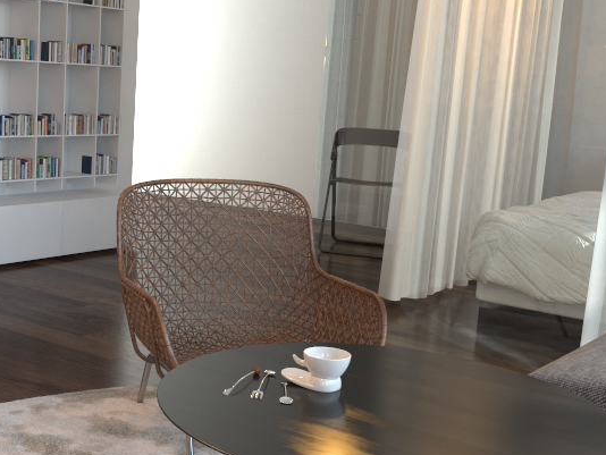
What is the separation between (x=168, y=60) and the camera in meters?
8.60

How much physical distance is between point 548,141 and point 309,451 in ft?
7.25

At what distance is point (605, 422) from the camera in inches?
74.3

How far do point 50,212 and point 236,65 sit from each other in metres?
3.22

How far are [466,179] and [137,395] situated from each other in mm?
1419

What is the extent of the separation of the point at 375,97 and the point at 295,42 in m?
4.15

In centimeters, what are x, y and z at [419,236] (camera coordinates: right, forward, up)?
(43, 383, -4)

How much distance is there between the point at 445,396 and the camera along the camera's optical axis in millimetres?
1960

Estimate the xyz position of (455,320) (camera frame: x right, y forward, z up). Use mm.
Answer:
(560, 3783, -346)

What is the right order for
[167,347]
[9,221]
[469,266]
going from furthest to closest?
[9,221] → [469,266] → [167,347]

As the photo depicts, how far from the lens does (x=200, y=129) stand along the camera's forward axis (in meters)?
8.48

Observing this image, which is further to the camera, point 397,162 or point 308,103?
point 308,103

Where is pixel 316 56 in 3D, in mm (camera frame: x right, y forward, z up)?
(91, 7824, 1311)

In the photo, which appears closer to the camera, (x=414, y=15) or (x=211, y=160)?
(x=414, y=15)

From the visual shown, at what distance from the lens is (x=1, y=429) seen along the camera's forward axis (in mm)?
2822

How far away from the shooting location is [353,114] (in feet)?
12.9

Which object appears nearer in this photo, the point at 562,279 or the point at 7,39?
the point at 562,279

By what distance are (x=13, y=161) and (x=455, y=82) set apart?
2632mm

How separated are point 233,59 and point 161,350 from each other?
18.9ft

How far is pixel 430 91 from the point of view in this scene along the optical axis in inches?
148

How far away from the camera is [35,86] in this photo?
5.34 metres

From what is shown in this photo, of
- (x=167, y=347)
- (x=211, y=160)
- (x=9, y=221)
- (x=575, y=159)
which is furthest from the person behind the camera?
(x=211, y=160)

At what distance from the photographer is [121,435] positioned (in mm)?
2869
